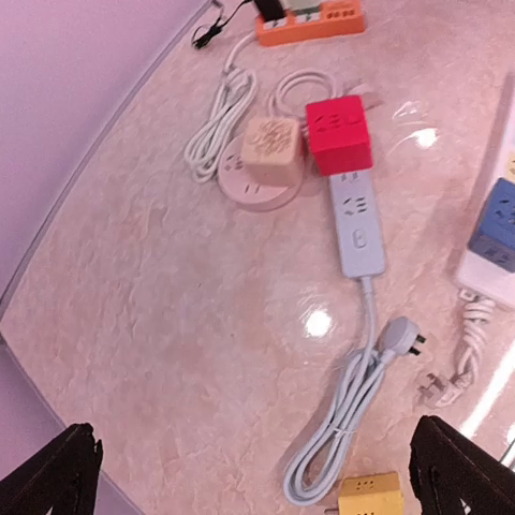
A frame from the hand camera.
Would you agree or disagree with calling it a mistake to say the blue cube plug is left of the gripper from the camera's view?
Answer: agree
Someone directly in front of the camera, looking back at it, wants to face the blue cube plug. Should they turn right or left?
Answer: left
